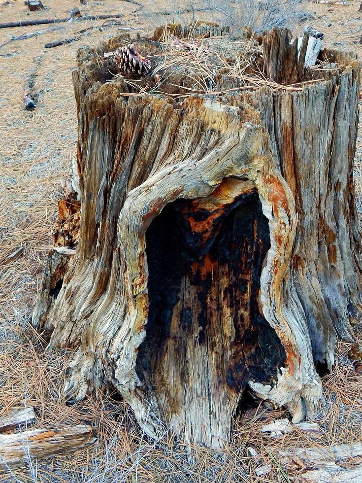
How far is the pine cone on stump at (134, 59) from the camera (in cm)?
195.4
